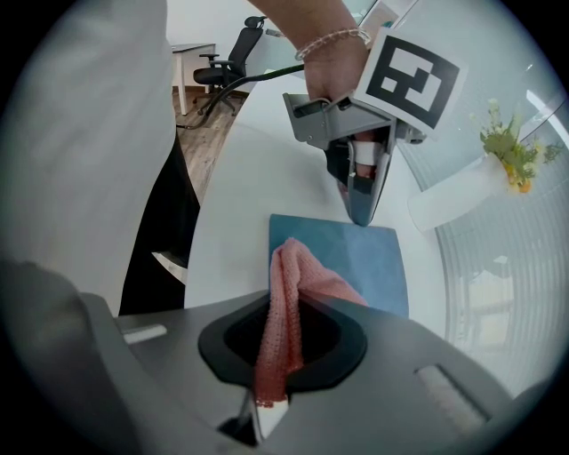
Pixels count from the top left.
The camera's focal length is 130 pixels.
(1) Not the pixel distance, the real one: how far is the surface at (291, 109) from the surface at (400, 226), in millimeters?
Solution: Roughly 289 millimeters.
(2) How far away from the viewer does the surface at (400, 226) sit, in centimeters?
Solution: Roughly 23.0 centimeters.
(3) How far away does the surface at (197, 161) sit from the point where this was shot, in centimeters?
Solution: Roughly 103.8 centimeters.
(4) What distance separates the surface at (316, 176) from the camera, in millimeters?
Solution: Roughly 192 millimeters.
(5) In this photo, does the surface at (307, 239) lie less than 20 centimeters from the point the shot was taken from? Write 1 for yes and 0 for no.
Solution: 1
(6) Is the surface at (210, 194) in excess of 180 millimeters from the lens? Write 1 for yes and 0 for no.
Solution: 0
